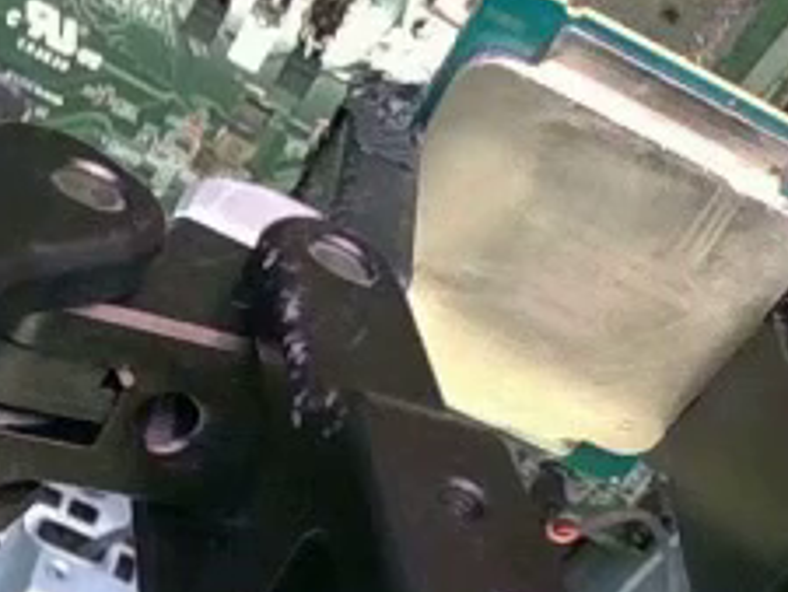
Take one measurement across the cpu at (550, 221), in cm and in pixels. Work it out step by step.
Physical size ≈ 4.1 cm
Edges: (416, 149), (752, 331)
Size in pixels = √((752 - 416)² + (331 - 149)²) = 382 px
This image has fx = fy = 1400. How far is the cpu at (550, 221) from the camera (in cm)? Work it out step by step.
Distance = focal length · physical size / size in pixels = 1400 · 4.1 / 382 = 15.0 cm
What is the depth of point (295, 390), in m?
0.10
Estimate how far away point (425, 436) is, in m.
0.09
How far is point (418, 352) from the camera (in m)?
0.10
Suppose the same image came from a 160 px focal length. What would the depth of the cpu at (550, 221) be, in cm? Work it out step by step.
Distance = focal length · physical size / size in pixels = 160 · 4.1 / 382 = 1.7 cm
